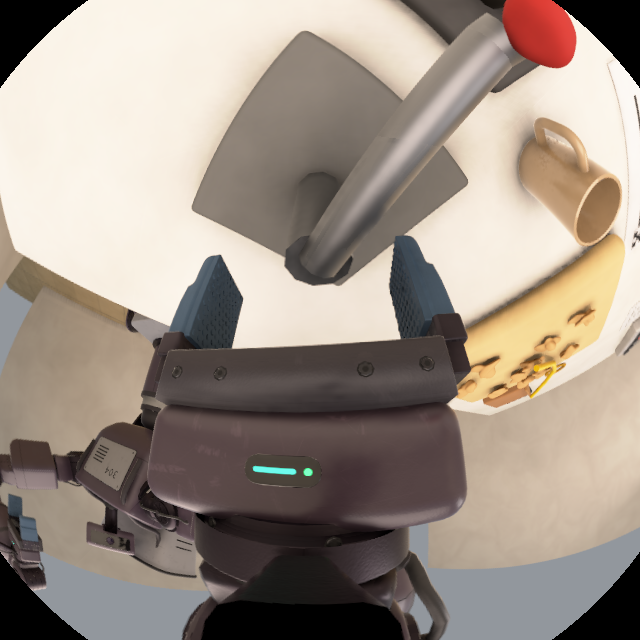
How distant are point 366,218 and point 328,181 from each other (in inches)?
3.38

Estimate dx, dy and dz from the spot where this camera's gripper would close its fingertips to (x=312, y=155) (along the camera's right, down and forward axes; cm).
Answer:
(0.0, -9.3, 1.8)

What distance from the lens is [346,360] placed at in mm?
66

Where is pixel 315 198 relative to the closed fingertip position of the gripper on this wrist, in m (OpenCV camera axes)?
(0.003, -0.044, 0.001)

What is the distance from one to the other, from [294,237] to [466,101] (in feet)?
0.317

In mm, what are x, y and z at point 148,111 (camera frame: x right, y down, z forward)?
(-155, -188, 114)

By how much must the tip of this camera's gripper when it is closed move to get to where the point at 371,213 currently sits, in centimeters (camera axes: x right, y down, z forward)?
(2.6, -1.4, -4.3)

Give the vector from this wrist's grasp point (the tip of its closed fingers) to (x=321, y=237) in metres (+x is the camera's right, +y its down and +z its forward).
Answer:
(0.007, -0.008, -0.029)

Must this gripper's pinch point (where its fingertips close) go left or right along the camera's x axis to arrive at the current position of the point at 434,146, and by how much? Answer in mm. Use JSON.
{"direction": "right", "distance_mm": 46}

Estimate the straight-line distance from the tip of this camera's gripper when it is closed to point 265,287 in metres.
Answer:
0.200

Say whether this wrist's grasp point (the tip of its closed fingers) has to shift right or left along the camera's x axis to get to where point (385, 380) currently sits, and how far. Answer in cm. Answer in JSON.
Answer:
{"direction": "right", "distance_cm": 2.3}

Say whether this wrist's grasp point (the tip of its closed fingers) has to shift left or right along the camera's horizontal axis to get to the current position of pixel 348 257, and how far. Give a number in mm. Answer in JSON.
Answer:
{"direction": "right", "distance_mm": 19}

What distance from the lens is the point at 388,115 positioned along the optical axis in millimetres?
117

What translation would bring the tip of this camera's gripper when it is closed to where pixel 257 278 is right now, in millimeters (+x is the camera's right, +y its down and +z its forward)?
(-76, -26, 173)

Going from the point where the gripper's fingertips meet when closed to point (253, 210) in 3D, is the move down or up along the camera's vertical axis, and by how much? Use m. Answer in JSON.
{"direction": "up", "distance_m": 0.066}

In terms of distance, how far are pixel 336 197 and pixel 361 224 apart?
1.5 centimetres

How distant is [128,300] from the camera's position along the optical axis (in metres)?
0.330

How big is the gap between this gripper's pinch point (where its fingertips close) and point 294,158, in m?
0.095

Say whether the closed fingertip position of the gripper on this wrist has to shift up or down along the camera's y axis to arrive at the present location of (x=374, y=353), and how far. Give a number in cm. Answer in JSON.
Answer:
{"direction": "down", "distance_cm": 3.7}

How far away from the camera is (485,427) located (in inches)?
83.00
